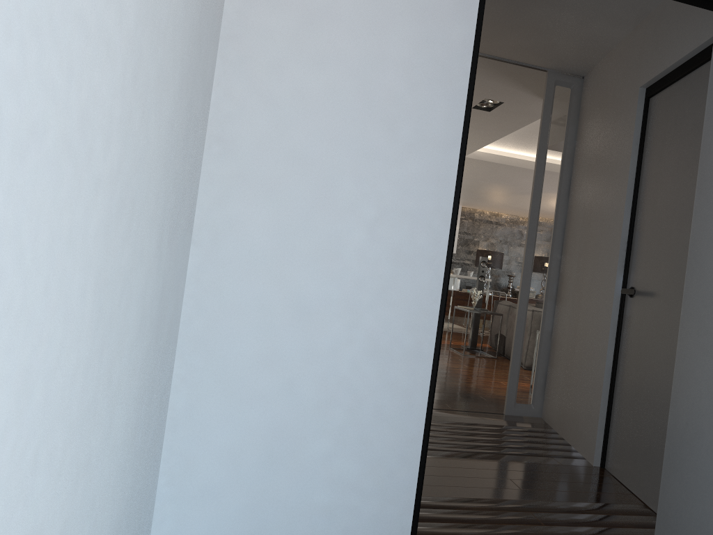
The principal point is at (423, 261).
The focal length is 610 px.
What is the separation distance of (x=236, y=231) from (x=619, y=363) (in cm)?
229

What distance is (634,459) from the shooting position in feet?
9.75

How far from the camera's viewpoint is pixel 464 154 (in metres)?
2.00

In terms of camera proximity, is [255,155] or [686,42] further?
[686,42]

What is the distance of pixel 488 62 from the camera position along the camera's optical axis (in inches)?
175

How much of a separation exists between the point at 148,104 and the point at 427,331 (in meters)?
1.16

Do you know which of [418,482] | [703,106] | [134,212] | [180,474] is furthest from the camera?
[703,106]

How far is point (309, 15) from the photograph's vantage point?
72.6 inches

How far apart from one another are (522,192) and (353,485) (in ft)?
28.8

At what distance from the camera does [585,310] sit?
149 inches

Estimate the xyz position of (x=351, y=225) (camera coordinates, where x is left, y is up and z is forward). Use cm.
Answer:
(22, 11, 188)

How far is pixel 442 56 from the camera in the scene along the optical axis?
76.6 inches

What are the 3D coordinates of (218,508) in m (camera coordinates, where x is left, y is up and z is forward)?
(0.60, -0.72, 1.79)

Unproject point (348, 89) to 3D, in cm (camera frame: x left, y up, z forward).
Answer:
(23, 53, 187)

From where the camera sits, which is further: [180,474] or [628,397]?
[628,397]

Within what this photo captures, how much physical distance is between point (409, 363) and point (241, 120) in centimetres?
89

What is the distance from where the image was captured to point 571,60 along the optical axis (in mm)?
4193

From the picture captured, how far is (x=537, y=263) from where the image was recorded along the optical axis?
443cm

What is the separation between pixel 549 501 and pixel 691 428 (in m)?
0.87

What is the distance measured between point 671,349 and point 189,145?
7.27 ft

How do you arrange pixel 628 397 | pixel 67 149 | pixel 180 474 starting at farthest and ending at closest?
pixel 628 397 > pixel 180 474 > pixel 67 149

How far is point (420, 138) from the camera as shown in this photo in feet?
6.34
